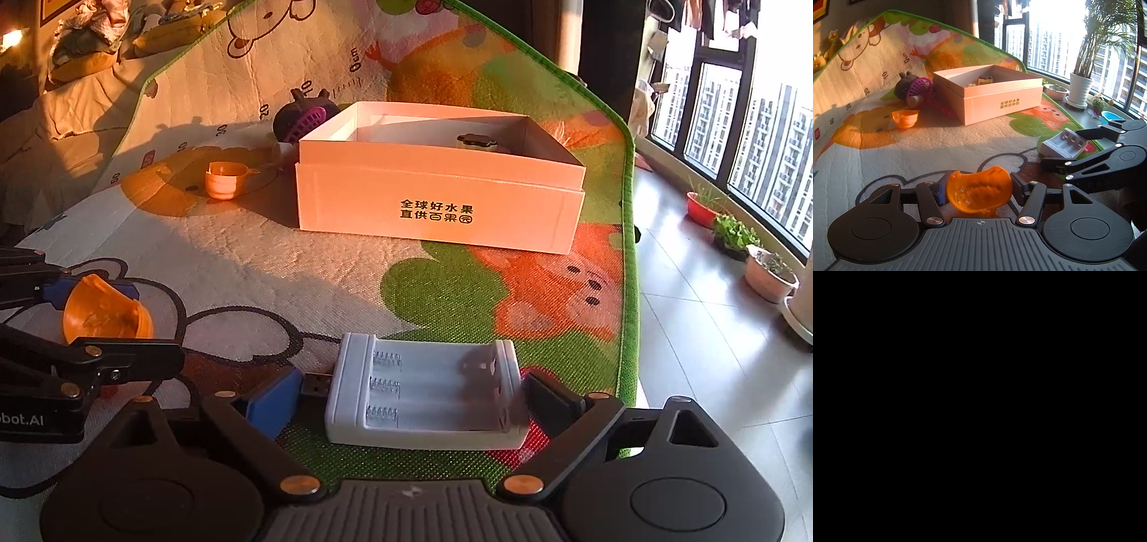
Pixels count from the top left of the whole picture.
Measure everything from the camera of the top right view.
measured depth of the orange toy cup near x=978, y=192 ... 0.11 m
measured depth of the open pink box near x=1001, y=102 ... 0.28 m
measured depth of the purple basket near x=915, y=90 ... 0.33 m
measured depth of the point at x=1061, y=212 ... 0.06 m
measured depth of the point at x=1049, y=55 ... 2.17 m
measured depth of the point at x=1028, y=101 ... 0.32 m
